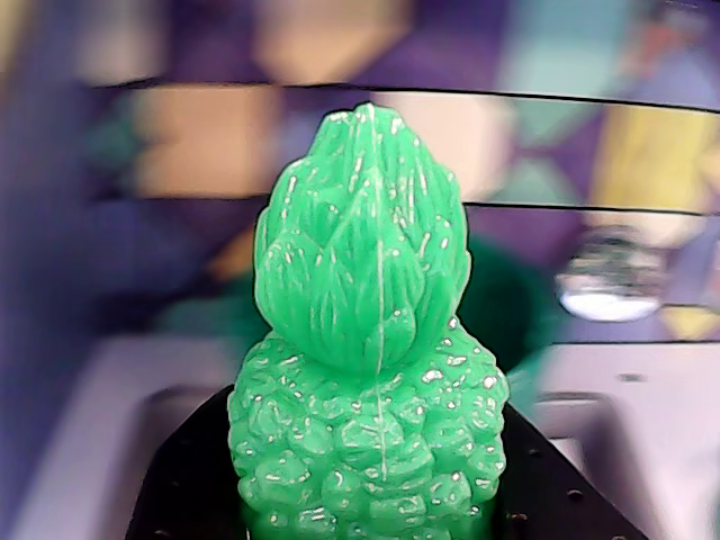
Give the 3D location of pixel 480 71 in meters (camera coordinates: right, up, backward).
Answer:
(0.037, 0.077, -0.289)

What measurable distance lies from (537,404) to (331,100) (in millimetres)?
161

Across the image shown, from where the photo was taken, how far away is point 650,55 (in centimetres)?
28.7

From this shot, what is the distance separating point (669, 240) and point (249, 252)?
0.195 meters

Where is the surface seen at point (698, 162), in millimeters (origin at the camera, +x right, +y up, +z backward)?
(137, 45, -315)

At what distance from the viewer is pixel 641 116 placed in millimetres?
303

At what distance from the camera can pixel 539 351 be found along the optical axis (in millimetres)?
369

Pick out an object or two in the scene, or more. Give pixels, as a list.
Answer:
- green pineapple [368, 371]

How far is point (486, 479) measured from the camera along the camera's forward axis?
103mm

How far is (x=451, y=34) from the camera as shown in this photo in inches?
11.04

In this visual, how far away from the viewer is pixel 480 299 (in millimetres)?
356

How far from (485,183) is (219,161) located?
0.113m

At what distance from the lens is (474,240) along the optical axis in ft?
1.106

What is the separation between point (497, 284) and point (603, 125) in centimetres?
9.0

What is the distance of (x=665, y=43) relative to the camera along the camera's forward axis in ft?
0.935
